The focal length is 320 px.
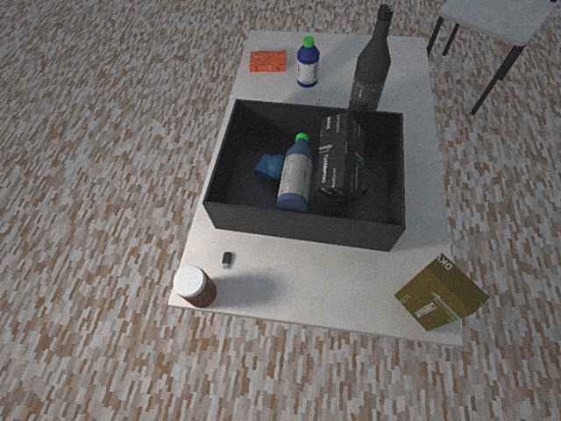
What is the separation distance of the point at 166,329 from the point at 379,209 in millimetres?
1066

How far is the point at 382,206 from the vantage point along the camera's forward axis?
0.749m

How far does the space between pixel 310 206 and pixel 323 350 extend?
782mm

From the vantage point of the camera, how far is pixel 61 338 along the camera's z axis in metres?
1.342

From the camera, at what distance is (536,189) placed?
62.53 inches

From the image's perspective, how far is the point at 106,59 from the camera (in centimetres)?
223.4

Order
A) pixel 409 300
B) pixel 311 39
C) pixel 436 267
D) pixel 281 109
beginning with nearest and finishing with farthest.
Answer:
pixel 436 267 < pixel 409 300 < pixel 281 109 < pixel 311 39

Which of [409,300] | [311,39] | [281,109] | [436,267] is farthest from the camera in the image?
[311,39]

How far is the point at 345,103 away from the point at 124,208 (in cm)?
127.1

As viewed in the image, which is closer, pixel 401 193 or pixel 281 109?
pixel 401 193

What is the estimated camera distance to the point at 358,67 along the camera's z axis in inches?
28.49

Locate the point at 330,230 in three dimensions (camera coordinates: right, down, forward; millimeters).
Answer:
(104, 41, 649)

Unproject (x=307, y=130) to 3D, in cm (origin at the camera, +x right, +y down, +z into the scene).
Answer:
(7.0, -21.0, 82.4)

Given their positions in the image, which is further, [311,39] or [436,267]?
[311,39]

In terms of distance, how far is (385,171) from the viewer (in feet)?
2.614

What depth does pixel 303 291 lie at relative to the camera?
665 mm

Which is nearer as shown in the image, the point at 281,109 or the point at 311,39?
the point at 281,109

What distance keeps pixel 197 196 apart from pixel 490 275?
1.431 metres

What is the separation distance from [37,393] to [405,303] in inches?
57.62

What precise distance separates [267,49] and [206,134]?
899mm

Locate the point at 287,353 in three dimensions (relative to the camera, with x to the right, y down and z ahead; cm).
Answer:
(2.7, 58.0, 127.7)

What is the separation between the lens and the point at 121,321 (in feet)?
4.483

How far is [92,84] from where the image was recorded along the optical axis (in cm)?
211.1
